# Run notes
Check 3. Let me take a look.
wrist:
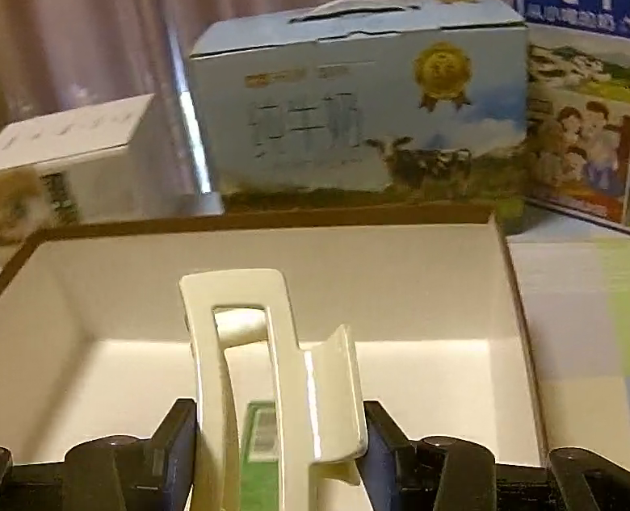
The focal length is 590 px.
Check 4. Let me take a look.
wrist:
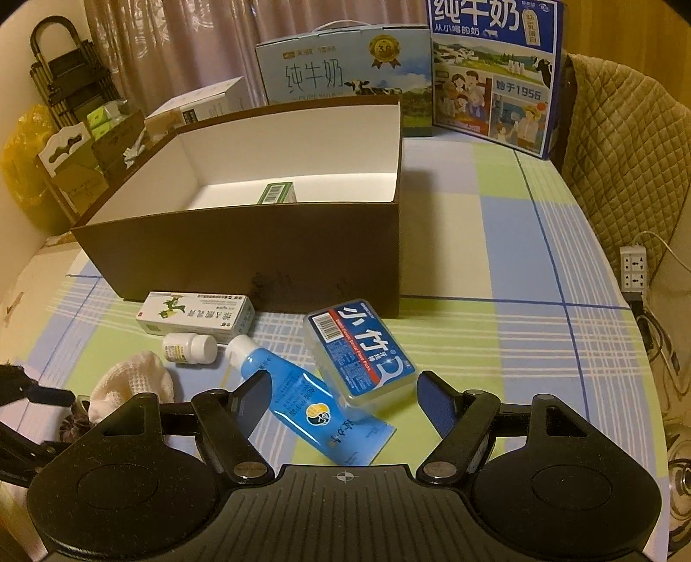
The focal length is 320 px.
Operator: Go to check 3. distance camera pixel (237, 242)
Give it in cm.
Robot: 41.8 cm
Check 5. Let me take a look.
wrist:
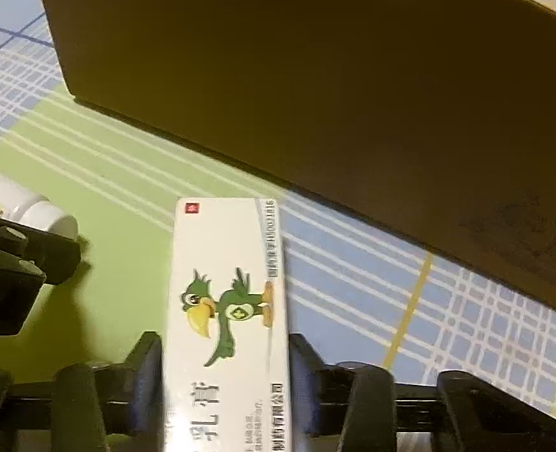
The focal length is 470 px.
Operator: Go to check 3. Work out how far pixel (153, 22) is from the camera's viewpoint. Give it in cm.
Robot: 137.5 cm
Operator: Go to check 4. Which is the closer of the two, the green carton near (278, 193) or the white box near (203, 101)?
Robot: the green carton
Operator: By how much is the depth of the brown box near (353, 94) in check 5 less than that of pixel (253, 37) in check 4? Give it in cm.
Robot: 87.8 cm
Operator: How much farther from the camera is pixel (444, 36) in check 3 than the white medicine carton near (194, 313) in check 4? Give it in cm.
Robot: 16.7 cm
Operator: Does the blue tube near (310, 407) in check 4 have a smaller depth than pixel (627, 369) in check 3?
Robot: yes
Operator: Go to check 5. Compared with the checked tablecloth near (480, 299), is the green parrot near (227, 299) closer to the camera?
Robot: yes
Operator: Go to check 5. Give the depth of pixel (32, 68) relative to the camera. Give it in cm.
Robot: 25.2 cm
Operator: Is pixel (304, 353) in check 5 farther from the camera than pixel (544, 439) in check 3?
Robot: no
